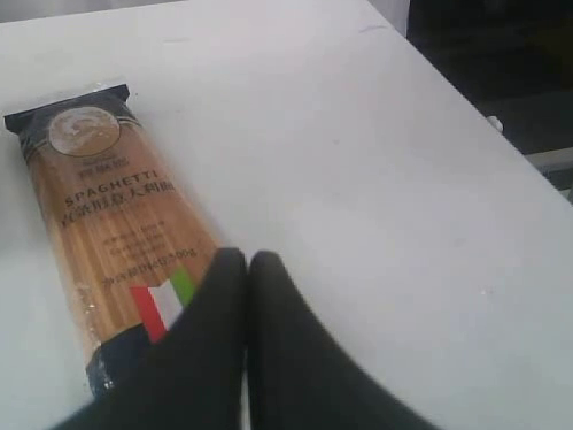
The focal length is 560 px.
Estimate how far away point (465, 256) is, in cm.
33.6
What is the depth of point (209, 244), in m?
0.331
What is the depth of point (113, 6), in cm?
79.6
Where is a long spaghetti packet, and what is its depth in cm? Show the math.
Location: (134, 248)
Edges: (55, 254), (192, 209)
Apparent size = √((192 − 55)² + (254 − 209)²) = 144 px
Physical size ≈ 8.5 cm
Distance = focal length × physical size / apparent size = 560 × 8.5 / 144 = 33.1 cm
